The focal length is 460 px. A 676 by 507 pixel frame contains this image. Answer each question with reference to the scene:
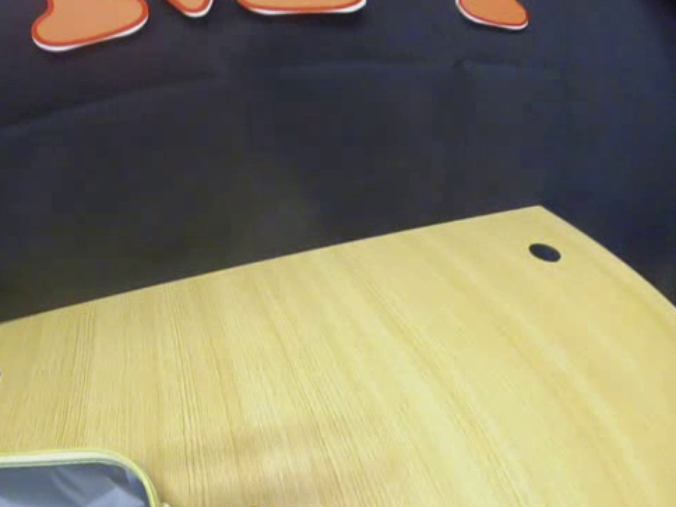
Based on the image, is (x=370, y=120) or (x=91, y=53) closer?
(x=91, y=53)

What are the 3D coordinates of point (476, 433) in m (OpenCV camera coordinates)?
(0.157, 0.183, 0.406)

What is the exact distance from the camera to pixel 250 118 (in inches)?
18.78

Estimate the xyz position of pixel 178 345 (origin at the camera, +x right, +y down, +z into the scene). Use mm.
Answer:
(-187, 124, 495)

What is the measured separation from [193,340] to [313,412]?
18.4 cm

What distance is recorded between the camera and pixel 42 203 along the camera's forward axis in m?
0.42

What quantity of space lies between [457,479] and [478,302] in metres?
0.28

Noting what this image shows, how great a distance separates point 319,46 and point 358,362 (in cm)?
39.0

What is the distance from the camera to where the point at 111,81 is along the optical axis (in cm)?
38.3

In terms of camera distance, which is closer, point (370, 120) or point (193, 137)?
point (193, 137)

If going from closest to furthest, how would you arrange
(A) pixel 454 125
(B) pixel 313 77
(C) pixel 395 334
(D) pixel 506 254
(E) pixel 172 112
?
1. (E) pixel 172 112
2. (B) pixel 313 77
3. (C) pixel 395 334
4. (A) pixel 454 125
5. (D) pixel 506 254

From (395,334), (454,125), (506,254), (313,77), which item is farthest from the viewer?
(506,254)

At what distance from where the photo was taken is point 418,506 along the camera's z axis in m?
0.33

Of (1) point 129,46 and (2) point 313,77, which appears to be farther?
(2) point 313,77

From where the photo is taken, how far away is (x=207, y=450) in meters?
0.37

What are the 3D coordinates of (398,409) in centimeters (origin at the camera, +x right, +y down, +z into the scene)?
(7.2, 16.8, 43.0)

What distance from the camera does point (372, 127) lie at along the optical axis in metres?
0.55

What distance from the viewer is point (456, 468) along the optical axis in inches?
14.55

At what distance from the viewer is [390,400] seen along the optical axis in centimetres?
44.2

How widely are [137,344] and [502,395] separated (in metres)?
0.44

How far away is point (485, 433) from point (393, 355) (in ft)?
0.49

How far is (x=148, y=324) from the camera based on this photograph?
1.721ft

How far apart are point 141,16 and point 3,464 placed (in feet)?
1.61
